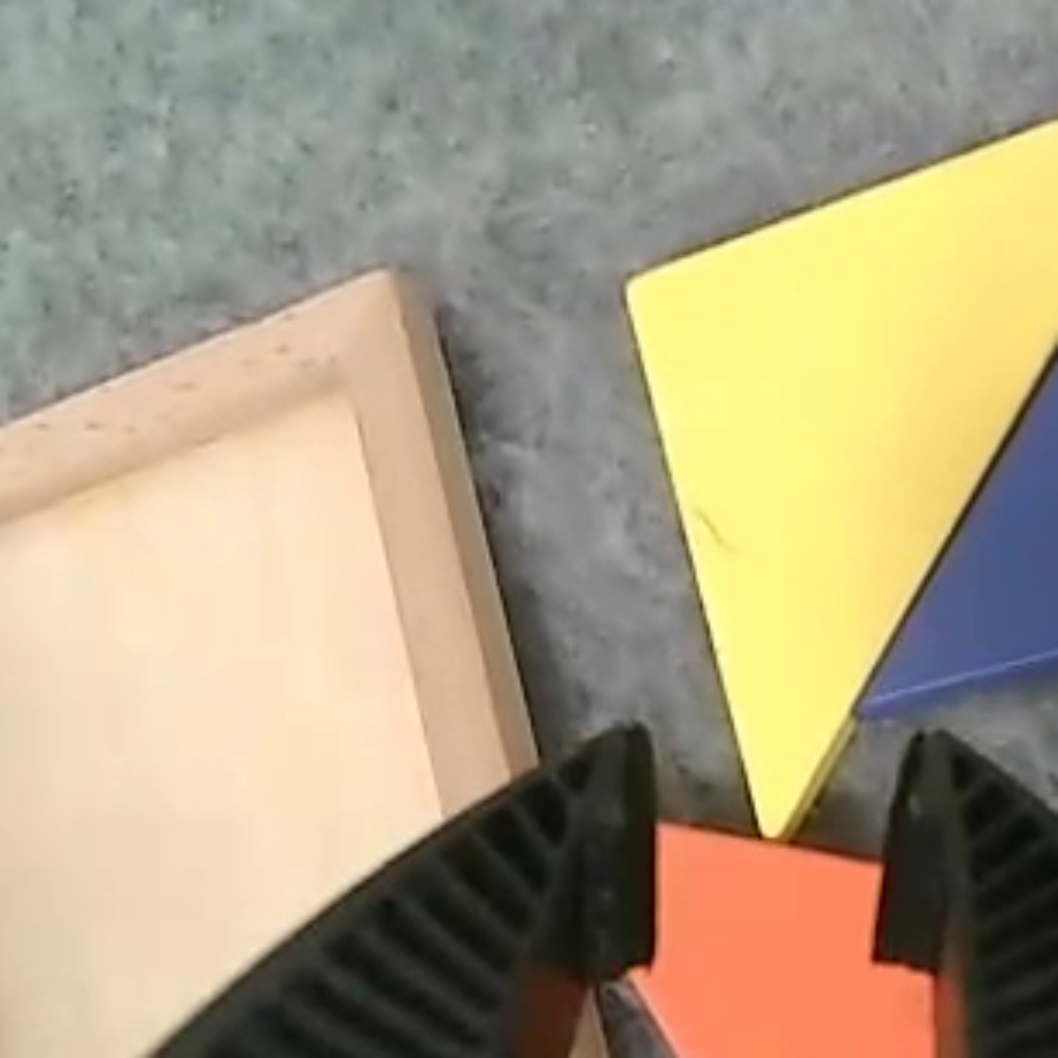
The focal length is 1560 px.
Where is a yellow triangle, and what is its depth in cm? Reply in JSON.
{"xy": [842, 360], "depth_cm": 17.9}
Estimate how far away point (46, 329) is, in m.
0.228
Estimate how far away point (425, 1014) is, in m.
0.095
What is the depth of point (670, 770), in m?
0.189
